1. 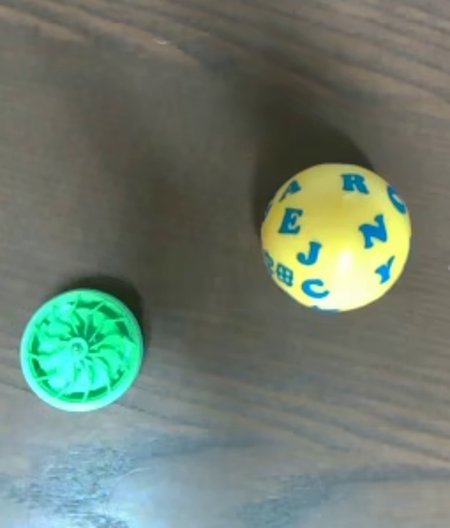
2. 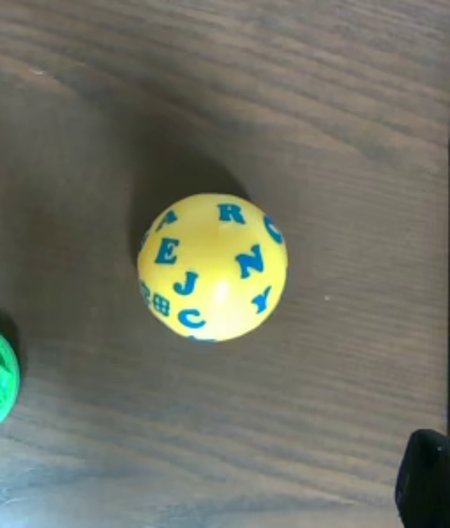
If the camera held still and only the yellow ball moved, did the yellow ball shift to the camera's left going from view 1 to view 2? yes
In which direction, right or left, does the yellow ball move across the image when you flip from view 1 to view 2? left
